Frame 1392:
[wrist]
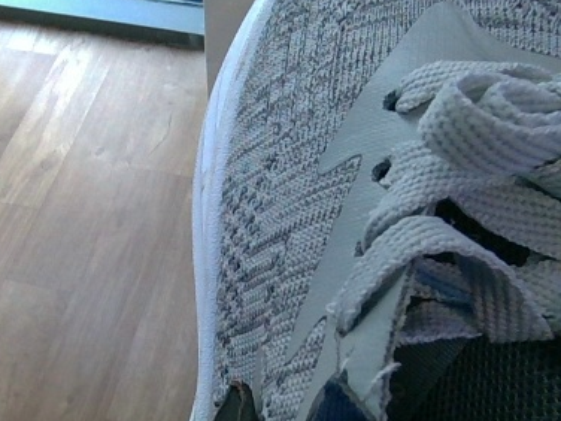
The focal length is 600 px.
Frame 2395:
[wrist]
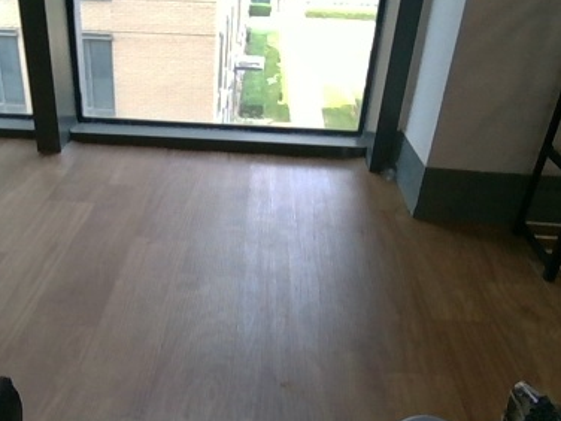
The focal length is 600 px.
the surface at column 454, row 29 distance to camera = 96 mm
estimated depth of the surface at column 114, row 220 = 97 mm
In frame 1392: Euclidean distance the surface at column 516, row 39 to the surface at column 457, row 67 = 35 mm
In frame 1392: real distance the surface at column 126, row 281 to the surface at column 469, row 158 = 746 mm
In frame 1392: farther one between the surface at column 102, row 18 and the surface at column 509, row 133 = The surface at column 102, row 18
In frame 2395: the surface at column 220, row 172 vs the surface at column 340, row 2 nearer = The surface at column 220, row 172
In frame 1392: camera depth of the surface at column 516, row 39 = 116 mm
